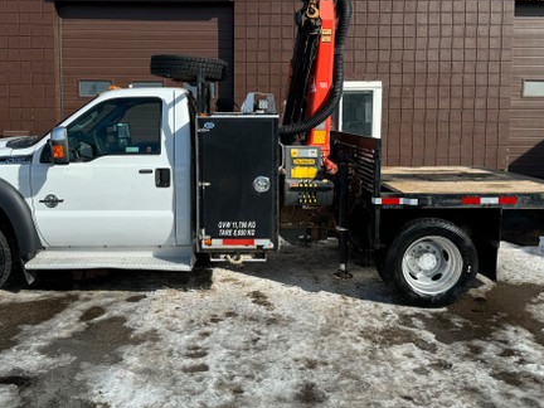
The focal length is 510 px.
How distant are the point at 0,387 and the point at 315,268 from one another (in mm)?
3908

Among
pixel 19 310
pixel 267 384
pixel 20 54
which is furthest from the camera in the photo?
pixel 20 54

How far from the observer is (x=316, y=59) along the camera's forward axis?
19.5 feet

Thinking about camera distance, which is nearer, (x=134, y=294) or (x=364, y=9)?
(x=134, y=294)

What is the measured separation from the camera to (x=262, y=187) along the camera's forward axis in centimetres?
498

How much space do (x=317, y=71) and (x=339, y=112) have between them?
4250 mm

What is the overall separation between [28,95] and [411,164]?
7.62 meters

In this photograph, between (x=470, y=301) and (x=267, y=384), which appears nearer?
(x=267, y=384)

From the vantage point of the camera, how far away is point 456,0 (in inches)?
389

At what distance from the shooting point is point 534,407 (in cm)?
357

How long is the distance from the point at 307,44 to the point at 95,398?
441cm

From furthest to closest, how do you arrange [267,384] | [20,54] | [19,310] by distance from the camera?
1. [20,54]
2. [19,310]
3. [267,384]

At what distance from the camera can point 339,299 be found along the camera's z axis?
547 cm

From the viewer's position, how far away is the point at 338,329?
4.69 meters

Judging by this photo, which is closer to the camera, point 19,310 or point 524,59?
point 19,310

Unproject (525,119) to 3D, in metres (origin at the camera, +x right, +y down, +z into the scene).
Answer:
(5.05, -1.72, 10.58)

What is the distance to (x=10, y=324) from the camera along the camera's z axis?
4.56 m

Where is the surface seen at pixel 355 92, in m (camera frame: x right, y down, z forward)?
(1.63, -2.19, 10.06)

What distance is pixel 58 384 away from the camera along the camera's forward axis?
3565 mm

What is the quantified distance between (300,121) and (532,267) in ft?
11.6

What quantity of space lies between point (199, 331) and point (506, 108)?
8266 mm

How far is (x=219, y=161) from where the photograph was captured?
491 centimetres

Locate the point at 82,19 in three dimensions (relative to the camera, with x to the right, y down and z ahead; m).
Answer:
(-3.77, -3.67, 9.70)
